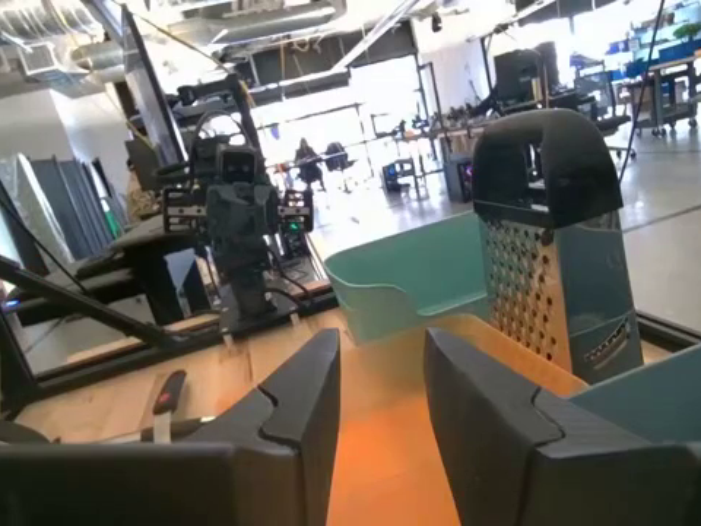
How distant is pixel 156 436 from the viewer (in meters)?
0.489

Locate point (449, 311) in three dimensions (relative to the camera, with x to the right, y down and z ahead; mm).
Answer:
(96, 48, 464)

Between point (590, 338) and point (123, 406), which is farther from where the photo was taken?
point (123, 406)

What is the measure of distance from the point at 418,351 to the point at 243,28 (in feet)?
16.451

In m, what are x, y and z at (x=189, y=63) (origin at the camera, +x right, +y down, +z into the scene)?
(-1.535, -1.896, 4.474)

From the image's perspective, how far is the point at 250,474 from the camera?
0.035 meters

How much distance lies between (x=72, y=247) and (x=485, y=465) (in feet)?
18.451

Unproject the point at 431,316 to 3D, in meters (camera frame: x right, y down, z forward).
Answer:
(0.079, 0.052, 0.462)

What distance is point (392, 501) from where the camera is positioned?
344 mm

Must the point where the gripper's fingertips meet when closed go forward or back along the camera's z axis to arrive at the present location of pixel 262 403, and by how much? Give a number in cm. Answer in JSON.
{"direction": "back", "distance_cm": 4.2}

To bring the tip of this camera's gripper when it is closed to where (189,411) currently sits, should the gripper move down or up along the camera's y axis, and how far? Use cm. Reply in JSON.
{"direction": "down", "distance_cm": 15.5}

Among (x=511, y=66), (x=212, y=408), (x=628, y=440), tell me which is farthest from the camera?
(x=511, y=66)

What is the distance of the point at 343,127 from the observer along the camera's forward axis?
17.086 ft

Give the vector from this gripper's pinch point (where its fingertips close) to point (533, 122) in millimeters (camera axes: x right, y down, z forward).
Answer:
(116, -115, 215)

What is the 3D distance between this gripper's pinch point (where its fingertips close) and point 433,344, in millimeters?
16

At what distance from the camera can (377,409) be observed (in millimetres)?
460

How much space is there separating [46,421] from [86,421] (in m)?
0.073

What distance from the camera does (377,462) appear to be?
0.389 metres

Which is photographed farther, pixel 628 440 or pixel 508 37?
pixel 508 37

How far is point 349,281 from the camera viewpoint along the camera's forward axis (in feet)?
2.015

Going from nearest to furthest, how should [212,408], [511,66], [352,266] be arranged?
1. [212,408]
2. [352,266]
3. [511,66]

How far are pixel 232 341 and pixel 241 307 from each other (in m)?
0.054

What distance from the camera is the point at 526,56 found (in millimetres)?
3695

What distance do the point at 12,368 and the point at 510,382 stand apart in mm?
791

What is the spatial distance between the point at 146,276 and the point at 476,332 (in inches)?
38.02

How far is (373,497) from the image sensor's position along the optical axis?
353 millimetres

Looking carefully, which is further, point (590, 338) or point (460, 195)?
point (460, 195)
